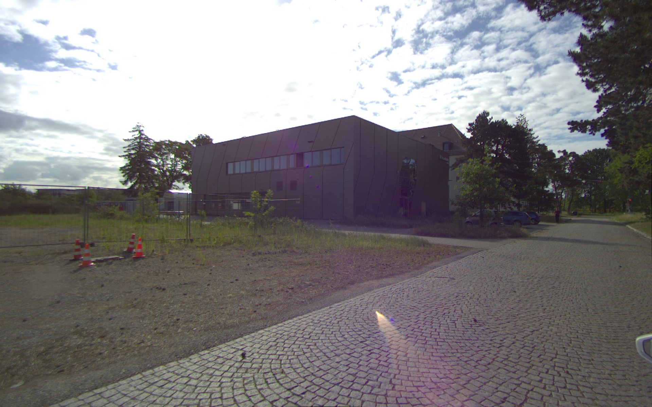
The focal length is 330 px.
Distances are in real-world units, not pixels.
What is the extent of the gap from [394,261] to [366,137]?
26895mm

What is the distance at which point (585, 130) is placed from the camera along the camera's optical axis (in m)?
31.4

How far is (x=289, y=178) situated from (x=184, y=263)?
3005cm

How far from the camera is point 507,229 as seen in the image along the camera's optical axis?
1957 centimetres

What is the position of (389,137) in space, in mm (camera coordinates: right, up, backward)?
(7036, 7658, -38720)

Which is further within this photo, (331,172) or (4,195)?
(4,195)

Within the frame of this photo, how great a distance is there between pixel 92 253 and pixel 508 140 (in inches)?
2378

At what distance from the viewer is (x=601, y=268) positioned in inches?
326

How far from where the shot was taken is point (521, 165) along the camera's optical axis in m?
55.2

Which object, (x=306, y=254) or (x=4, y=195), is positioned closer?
(x=306, y=254)

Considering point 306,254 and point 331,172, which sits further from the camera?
point 331,172

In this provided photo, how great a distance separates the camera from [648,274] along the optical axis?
25.2 ft

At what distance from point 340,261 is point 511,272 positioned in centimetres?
411

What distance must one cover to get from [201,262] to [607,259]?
1112 centimetres

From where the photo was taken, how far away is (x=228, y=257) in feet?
29.6

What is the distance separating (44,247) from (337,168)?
26.1m

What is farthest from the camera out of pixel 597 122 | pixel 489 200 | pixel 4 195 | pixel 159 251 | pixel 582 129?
pixel 4 195

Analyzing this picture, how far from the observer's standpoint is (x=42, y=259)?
823cm

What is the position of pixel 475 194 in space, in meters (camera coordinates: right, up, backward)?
(9.77, 0.74, -22.29)

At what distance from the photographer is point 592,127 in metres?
30.5

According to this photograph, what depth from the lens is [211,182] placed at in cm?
4767

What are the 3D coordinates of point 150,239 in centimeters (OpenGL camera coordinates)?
(-658, -120, -1239)

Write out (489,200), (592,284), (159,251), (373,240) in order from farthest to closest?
(489,200)
(373,240)
(159,251)
(592,284)
